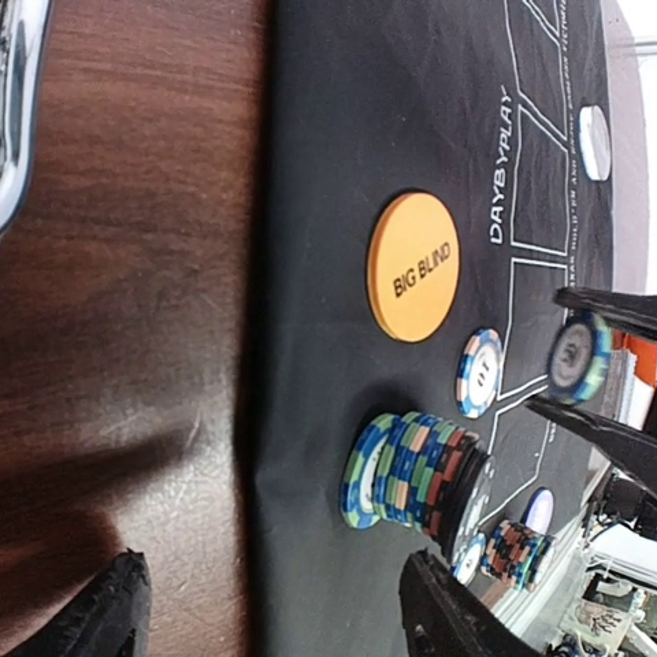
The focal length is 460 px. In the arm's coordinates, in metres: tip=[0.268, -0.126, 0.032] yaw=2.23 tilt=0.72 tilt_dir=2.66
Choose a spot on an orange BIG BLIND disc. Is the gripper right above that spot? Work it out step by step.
Orange BIG BLIND disc: pixel (415, 242)
Where the gripper would land: (212, 526)
Gap right in the picture ≈ 0.070 m
Gap up in the picture ≈ 0.075 m
Picture right, in the arm's axes = (cos(yaw), sin(yaw)) = (cos(2.23), sin(2.23)) = (-0.612, 0.790)
Picture up, in the arm's axes = (-sin(yaw), cos(yaw)) = (-0.790, -0.612)
Move = gap right × picture right + gap up × picture up = 0.070 × (-0.612, 0.790) + 0.075 × (-0.790, -0.612) = (-0.102, 0.009) m
Goal = tip + move = (0.268, -0.126) + (-0.102, 0.009) = (0.166, -0.117) m
Length of the move = √((-0.102)² + 0.009²) = 0.102 m
Lined up (within 0.02 m)? 0.102 ≥ 0.02, so no
